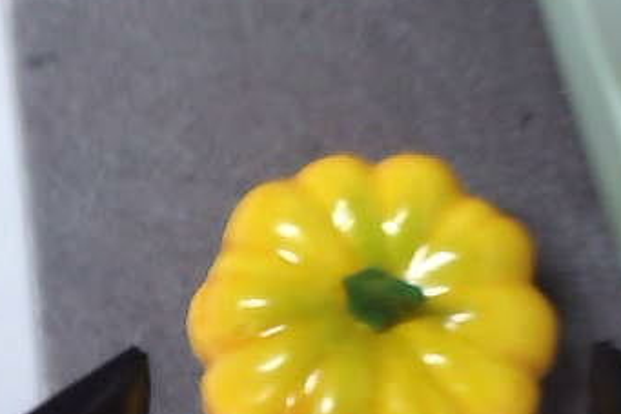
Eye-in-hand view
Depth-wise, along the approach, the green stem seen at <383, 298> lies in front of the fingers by 36 mm.
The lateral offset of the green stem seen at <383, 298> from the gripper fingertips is 2 mm to the right.
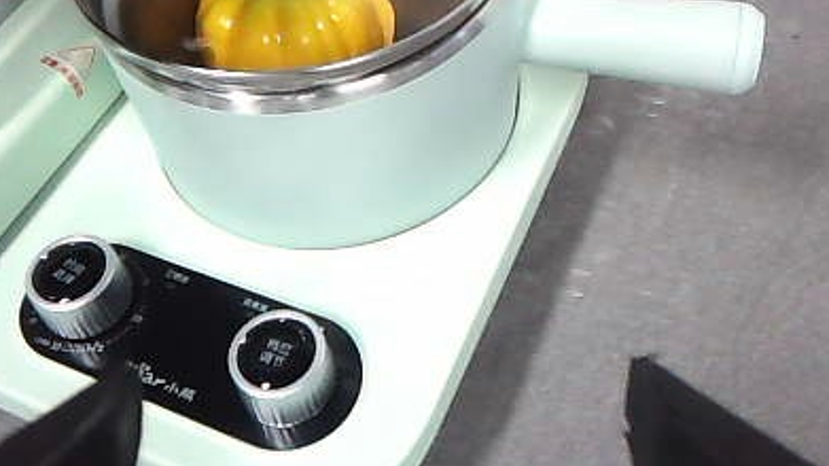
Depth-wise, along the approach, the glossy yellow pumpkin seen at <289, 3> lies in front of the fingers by 267 mm.
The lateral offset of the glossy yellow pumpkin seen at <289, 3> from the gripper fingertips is 36 mm to the left.
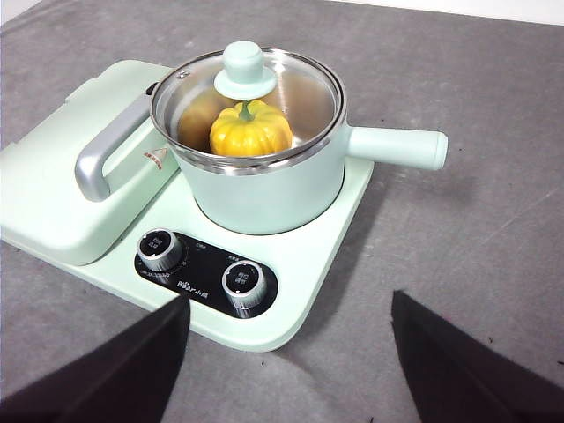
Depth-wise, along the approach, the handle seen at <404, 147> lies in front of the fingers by 212 mm.
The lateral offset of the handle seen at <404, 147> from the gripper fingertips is 92 mm to the right.
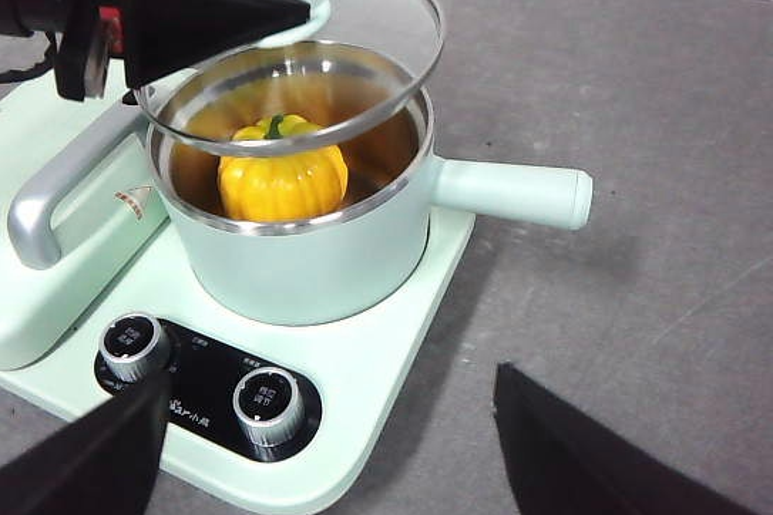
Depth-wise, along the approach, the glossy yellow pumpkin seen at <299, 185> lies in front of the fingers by 258 mm.
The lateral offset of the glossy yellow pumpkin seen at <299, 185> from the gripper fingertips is 18 mm to the left.
